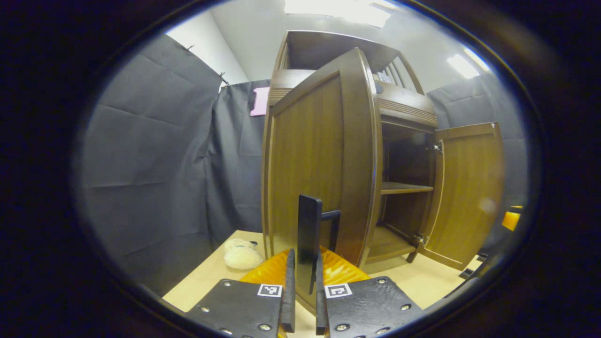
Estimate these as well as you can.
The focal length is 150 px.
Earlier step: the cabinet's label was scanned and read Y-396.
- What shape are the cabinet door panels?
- Rectangular
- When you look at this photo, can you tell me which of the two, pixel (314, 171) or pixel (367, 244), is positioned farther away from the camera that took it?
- pixel (314, 171)
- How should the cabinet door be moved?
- Slowly, by its handle
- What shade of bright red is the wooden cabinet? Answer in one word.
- Brown
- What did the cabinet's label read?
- The cabinet's label read Y-396.
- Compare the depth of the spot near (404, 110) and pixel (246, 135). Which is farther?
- pixel (246, 135)
